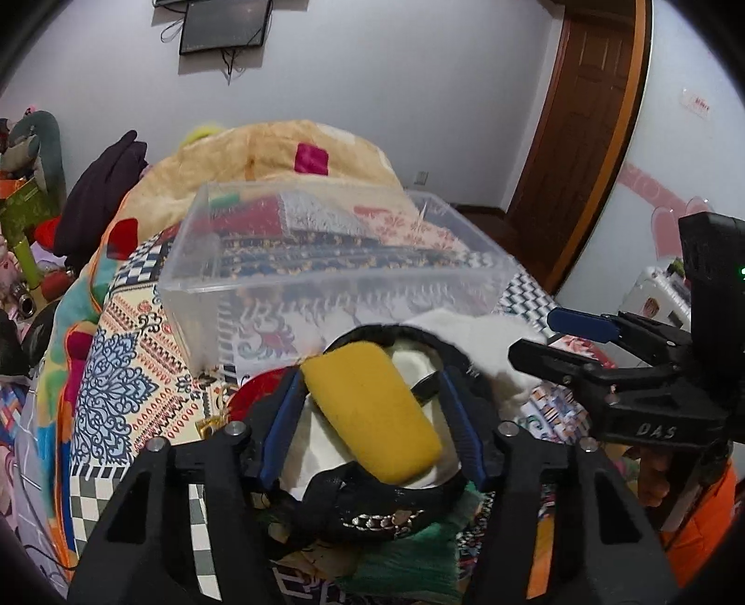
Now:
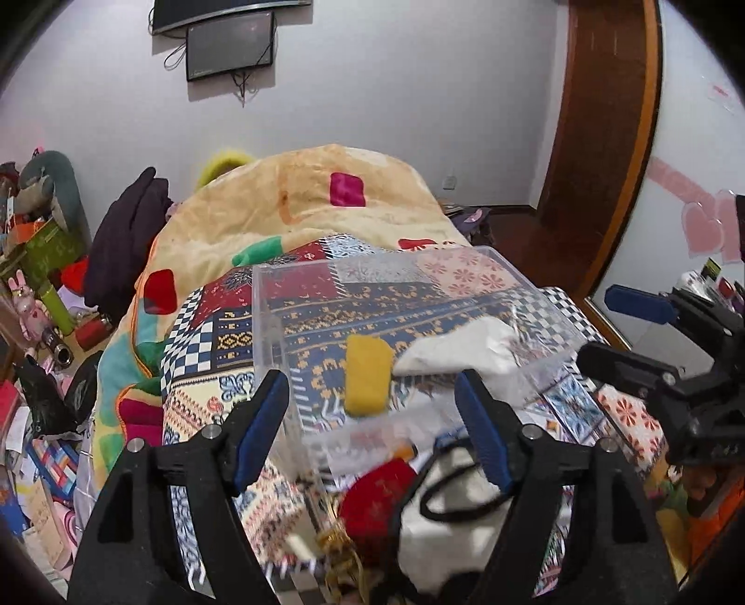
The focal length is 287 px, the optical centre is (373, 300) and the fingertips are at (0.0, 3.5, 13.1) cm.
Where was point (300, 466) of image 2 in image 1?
[208, 362]
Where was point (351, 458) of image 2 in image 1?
[259, 357]
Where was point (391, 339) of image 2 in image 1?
[322, 265]
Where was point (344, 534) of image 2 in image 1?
[225, 420]
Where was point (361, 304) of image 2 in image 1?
[302, 241]
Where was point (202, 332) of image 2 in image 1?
[150, 253]
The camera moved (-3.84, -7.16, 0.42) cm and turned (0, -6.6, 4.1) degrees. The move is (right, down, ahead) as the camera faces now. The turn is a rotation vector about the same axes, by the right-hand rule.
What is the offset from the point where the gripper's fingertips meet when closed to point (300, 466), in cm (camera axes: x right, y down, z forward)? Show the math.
Same point in image 1: (208, 362)
Lens distortion: too large to triangulate
Estimated depth ≈ 16.2 cm
Right of the camera ≈ -4.8 cm
Down from the camera ≈ 10.9 cm
Offset = (right, down, depth) − fingertips = (-4.8, 10.9, 16.2) − (0.0, 3.5, 13.1) = (-4.8, 7.4, 3.1) cm
Between the fingers? no
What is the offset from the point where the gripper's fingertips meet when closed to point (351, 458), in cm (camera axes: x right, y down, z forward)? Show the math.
Same point in image 1: (259, 357)
Lens distortion: too large to triangulate
Estimated depth ≈ 18.0 cm
Right of the camera ≈ -1.5 cm
Down from the camera ≈ 11.1 cm
Offset = (right, down, depth) − fingertips = (-1.5, 11.1, 18.0) − (0.0, 3.5, 13.1) = (-1.5, 7.6, 4.9) cm
Between the fingers? no
